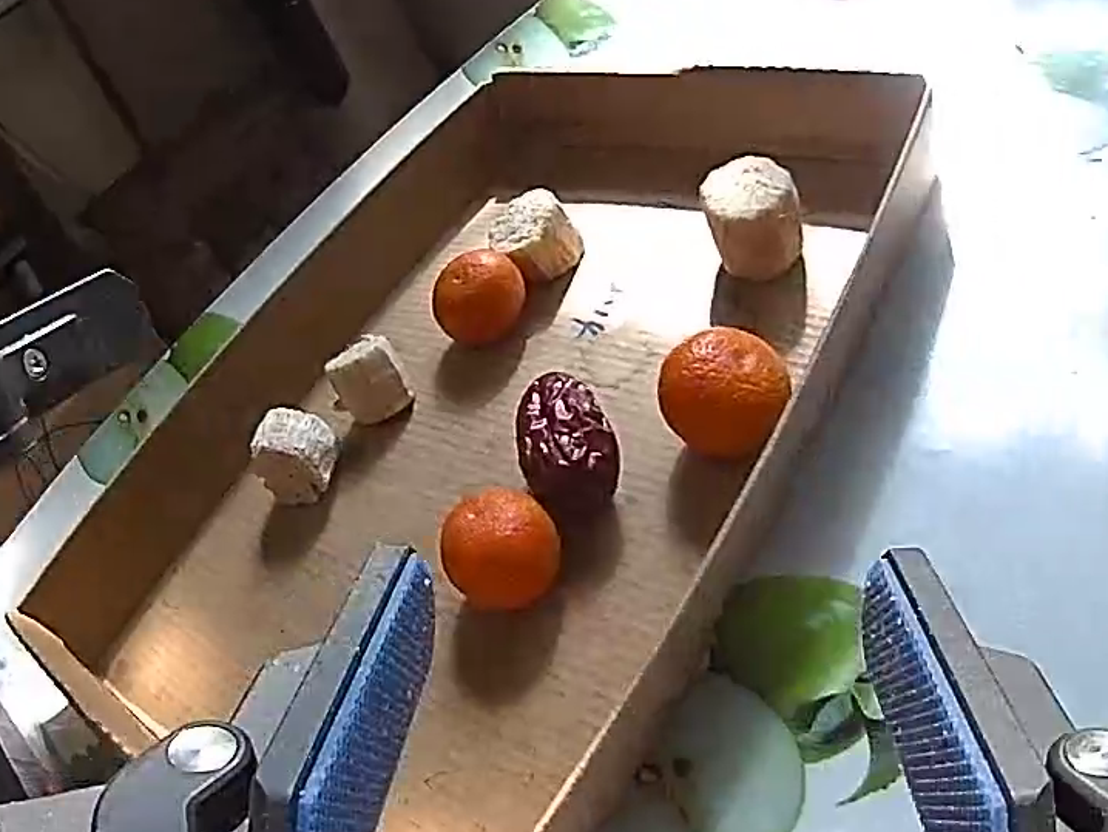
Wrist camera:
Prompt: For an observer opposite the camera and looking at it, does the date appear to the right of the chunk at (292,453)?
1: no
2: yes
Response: 1: no

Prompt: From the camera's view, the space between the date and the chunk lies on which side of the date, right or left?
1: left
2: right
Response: 1: left

